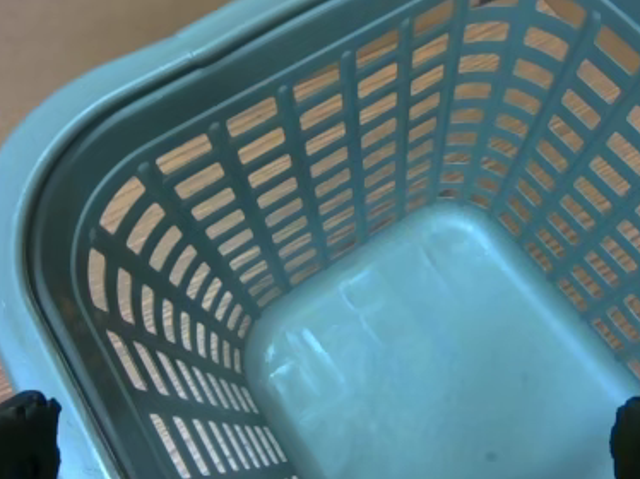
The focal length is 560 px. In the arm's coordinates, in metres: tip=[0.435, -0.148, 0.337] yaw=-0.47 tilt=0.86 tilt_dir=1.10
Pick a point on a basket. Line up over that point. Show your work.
Basket: at (474, 197)
Going straight down, the gripper lands at: (352, 460)
Gap right in the image ≈ 0.099 m
Gap up in the image ≈ 0.196 m
Image right, in the arm's axes = (cos(yaw), sin(yaw)) = (cos(-0.47), sin(-0.47)) = (0.892, -0.453)
Image up, in the arm's axes = (-sin(yaw), cos(yaw)) = (0.453, 0.892)
Move = gap right × image right + gap up × image up = 0.099 × (0.892, -0.453) + 0.196 × (0.453, 0.892) = (0.177, 0.130) m
Goal = tip + move = (0.435, -0.148) + (0.177, 0.130) = (0.612, -0.018) m
Length of the move = √(0.177² + 0.130²) = 0.220 m
Lined up already (within 0.02 m)? 0.220 ≥ 0.02, so no
